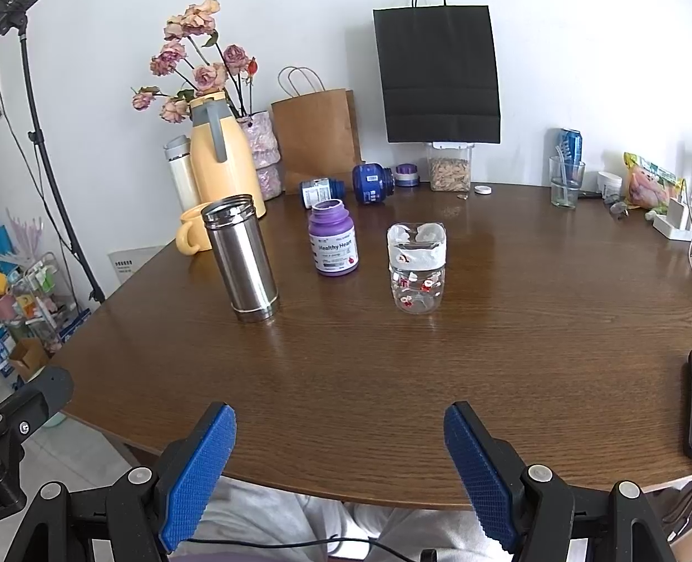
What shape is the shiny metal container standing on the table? It is a tall cylinder.
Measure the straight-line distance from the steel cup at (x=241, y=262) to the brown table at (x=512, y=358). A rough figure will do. Approx. 31 cm.
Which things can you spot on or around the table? There are flowers, a jug, a mug, paper bags, a steel tumbler, a purple bottle, a clear patterned cup, blue bottles and a snack bag.
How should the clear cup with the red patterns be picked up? Gently, around its sides
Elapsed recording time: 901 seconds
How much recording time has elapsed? The elapsed recording time is 901 seconds.
